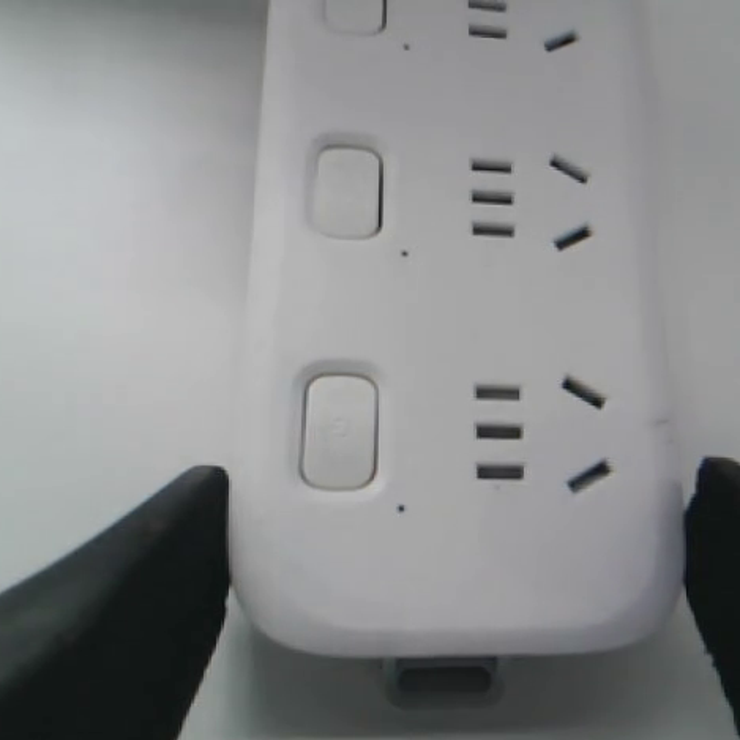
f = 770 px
### wrist cam says up or down from the gripper's centerline for the power strip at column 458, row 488?
up

